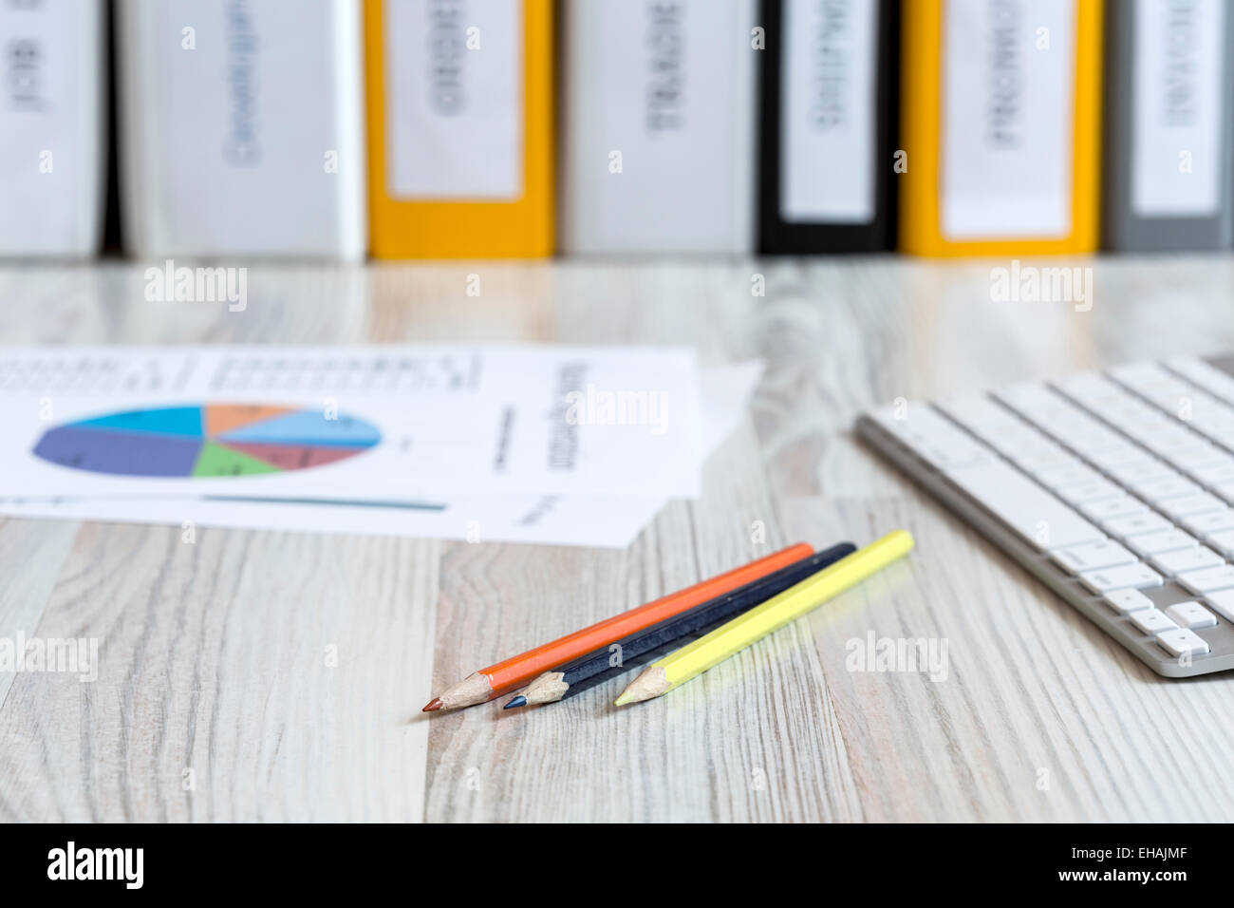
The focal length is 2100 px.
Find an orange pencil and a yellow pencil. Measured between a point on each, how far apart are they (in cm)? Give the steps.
Orange pencil: at (606, 632), depth ≈ 55.5 cm
Yellow pencil: at (765, 619), depth ≈ 57.0 cm
Offset across the image ≈ 4.3 cm
Depth offset = 57.0 - 55.5 = 1.5 cm
Straight-line distance = sqrt(offset across the image^2 + depth offset^2) = sqrt(4.3^2 + 1.5^2) = 4.6 cm
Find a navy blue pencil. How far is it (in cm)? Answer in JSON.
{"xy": [674, 629], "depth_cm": 56.1}
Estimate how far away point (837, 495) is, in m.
0.685
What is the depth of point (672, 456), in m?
0.717
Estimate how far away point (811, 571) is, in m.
0.604
